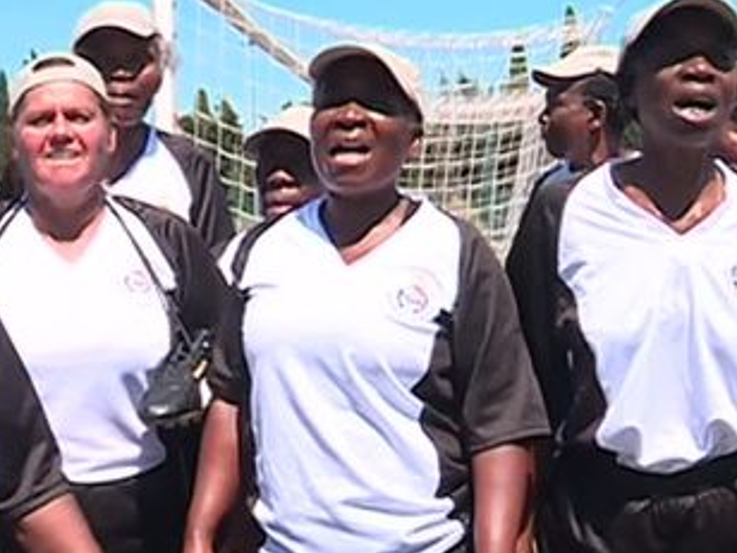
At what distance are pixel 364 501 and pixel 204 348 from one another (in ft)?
2.19

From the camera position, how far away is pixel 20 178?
406 cm

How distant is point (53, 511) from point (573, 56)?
3.76m

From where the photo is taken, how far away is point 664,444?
3475mm

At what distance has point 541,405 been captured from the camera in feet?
11.7

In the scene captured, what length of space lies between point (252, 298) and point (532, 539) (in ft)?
2.82

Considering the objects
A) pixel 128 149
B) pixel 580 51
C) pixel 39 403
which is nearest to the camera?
pixel 39 403

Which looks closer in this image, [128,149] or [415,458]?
[415,458]

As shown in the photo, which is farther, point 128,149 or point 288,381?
point 128,149

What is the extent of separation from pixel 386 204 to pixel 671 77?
2.26 ft

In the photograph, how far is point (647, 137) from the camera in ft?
11.9

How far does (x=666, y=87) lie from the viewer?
11.5 ft

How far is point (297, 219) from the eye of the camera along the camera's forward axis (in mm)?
3785

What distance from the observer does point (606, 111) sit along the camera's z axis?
5.96m

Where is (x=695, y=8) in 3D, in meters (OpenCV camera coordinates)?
(0.70, -0.57, 3.49)

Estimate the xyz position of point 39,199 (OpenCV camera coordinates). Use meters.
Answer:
(-0.82, -0.19, 3.95)

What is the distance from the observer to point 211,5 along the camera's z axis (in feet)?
49.6

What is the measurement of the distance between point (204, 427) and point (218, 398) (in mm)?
102

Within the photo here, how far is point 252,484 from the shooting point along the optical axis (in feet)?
12.5

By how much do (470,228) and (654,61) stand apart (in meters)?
0.55

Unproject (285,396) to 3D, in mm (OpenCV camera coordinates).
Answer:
(-186, 270, 3589)

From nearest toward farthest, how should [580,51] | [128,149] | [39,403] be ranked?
[39,403] < [128,149] < [580,51]
